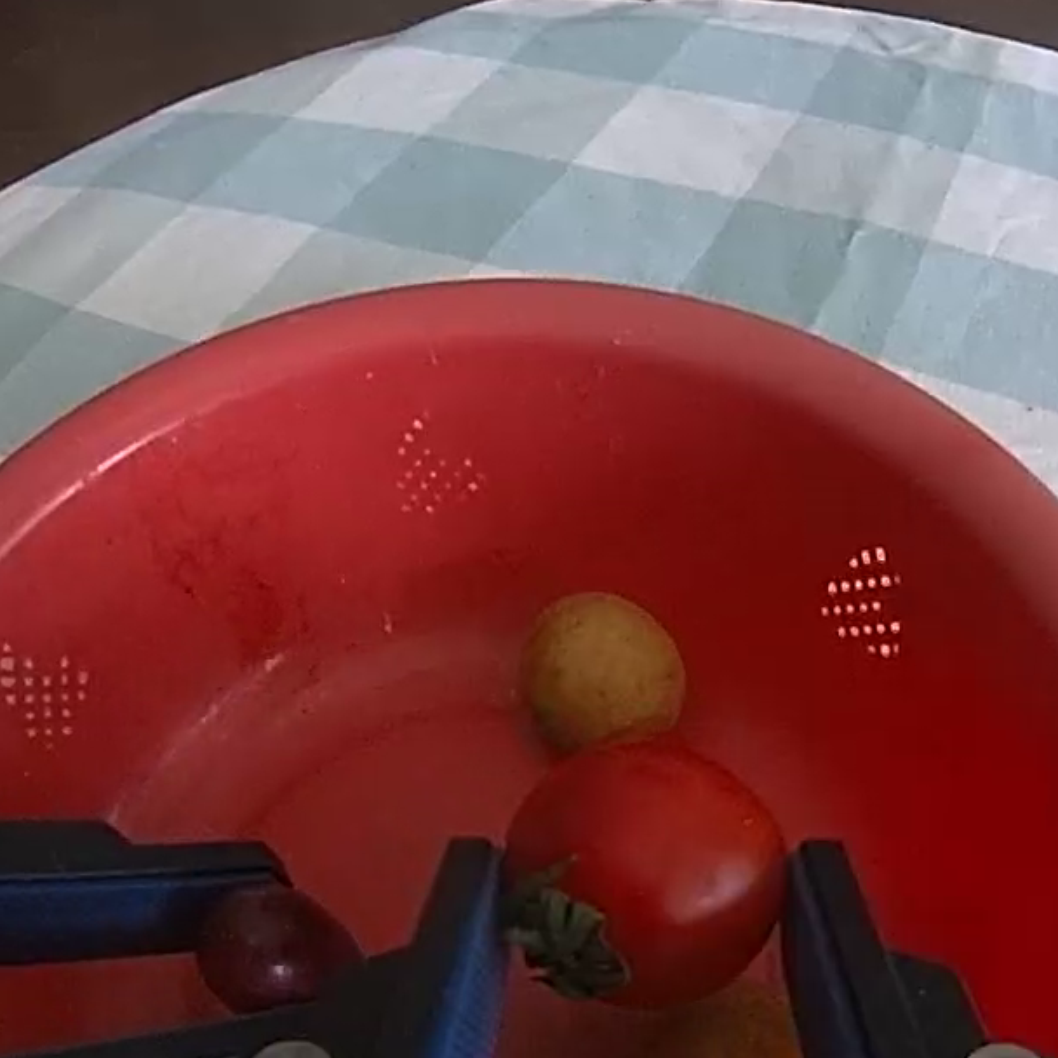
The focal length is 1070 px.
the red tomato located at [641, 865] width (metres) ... 0.03
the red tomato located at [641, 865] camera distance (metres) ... 0.11
